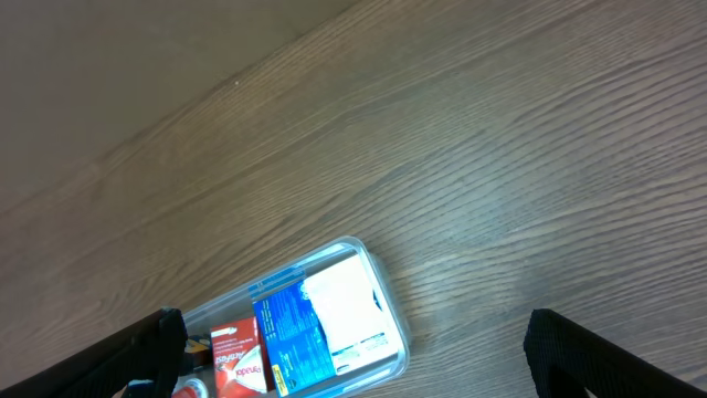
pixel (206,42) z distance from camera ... 19.4 inches
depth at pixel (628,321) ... 13.2 inches
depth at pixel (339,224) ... 18.0 inches
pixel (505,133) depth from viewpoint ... 16.0 inches
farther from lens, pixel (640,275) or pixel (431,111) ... Pixel (431,111)
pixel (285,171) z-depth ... 19.7 inches
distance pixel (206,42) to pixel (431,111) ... 12.7 inches
